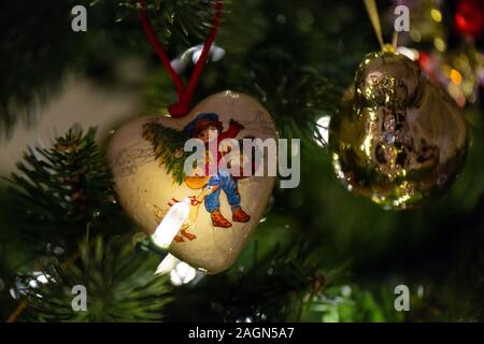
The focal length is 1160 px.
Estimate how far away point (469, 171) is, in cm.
64.5
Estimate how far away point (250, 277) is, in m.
0.560
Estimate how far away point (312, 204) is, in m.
0.648
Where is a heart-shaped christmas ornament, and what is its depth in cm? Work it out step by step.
Location: (209, 195)
Edges: (168, 117), (226, 268)
Apparent size = √((226 - 168)² + (268 - 117)²) = 162 px
Real size ≈ 7.0 cm
Depth = focal length · real size / apparent size = 1160 · 7.0 / 162 = 50.1 cm
